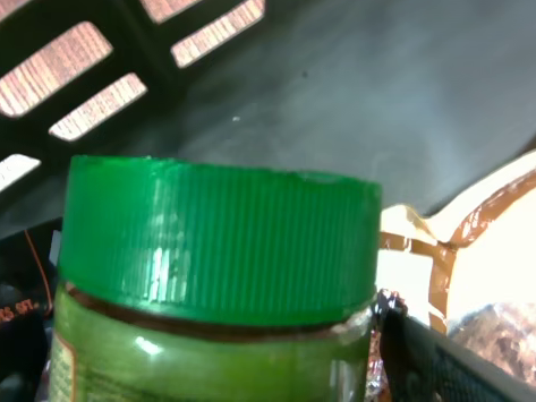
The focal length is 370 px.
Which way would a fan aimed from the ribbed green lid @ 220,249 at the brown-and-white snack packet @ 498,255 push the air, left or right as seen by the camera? right
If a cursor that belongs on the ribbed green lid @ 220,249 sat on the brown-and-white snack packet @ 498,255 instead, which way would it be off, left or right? right
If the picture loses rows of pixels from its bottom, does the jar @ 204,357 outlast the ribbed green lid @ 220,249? no
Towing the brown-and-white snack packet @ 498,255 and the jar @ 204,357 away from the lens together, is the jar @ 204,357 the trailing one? yes
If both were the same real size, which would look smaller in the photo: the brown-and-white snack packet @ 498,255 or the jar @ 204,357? the brown-and-white snack packet
